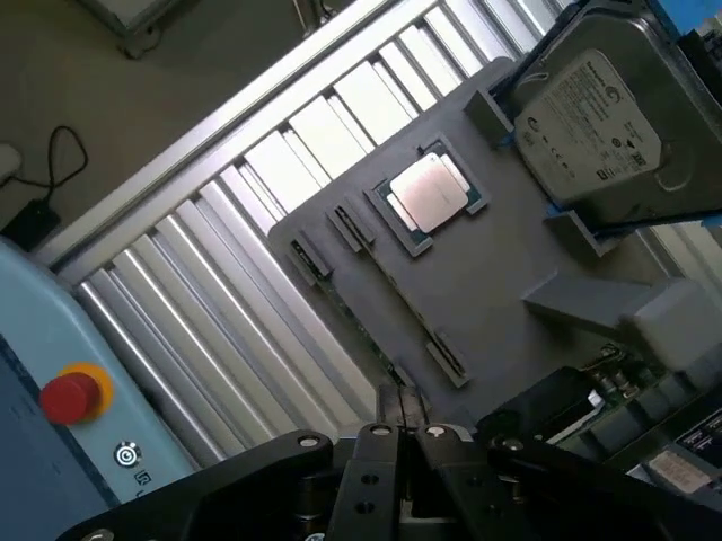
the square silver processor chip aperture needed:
1.9 in
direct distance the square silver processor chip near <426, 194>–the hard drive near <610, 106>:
4.7 in
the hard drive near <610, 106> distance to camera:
7.6 in
